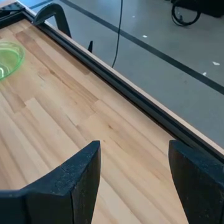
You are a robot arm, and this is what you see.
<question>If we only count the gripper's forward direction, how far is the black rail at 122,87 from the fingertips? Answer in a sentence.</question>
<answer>It's 30.5 cm.</answer>
